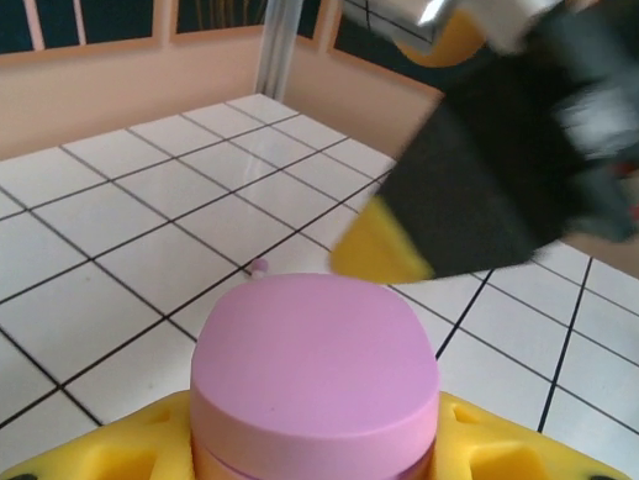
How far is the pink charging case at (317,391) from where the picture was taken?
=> 2.6 inches
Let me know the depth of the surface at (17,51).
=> 19.8 inches
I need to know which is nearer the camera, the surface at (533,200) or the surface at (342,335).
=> The surface at (342,335)
